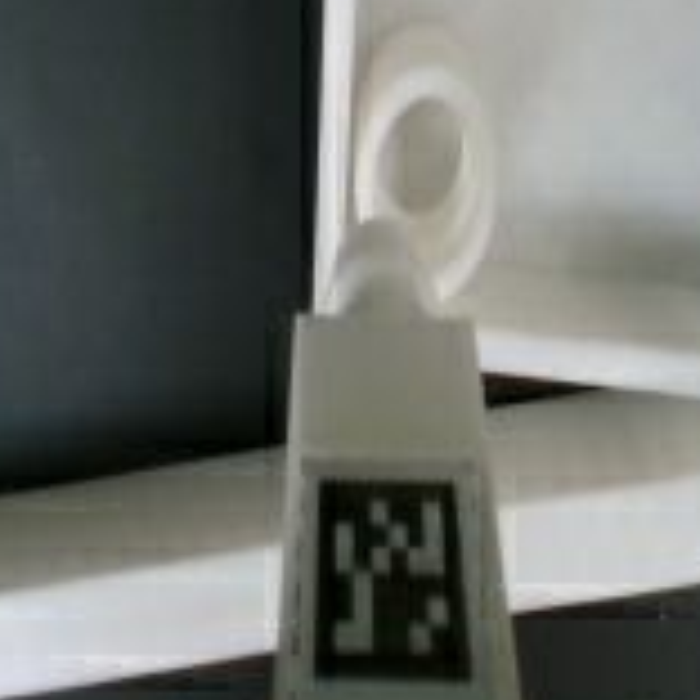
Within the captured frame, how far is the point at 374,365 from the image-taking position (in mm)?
92

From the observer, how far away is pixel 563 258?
199mm

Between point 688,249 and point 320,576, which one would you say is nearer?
point 320,576

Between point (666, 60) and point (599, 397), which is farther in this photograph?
point (599, 397)

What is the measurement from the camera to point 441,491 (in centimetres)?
8.4

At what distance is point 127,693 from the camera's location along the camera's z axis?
0.783ft

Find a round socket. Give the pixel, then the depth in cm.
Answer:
(410, 150), 19.0 cm

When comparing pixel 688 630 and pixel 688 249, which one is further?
pixel 688 630

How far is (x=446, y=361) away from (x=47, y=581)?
0.467 ft

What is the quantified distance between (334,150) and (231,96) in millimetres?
42

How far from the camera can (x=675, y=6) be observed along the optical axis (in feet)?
0.597

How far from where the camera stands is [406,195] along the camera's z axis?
19.2cm

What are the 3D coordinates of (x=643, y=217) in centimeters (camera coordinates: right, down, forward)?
(8.0, -2.0, 19.6)

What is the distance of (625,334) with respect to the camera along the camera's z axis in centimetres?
18.3

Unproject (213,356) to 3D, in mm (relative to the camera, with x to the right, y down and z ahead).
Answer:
(-40, 1, 208)

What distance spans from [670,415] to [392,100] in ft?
0.333

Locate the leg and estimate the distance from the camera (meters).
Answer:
(388, 567), 0.079 meters

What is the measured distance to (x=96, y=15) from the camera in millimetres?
183
